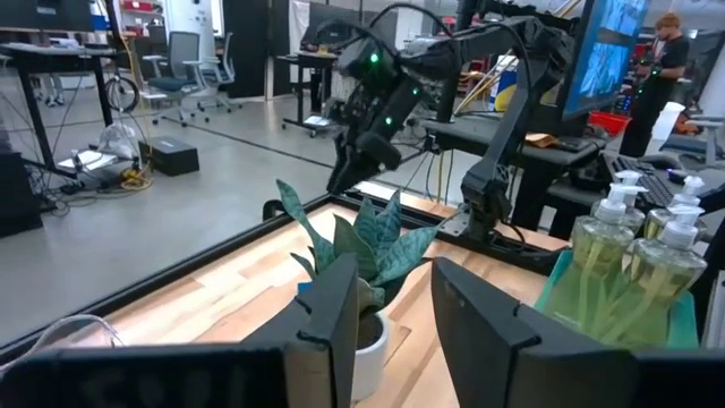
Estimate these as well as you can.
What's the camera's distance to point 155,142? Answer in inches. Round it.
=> ~127 in
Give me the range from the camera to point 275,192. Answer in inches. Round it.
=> ~117 in
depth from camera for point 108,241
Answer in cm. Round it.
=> ~213 cm
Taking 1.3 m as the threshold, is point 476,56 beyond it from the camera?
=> No
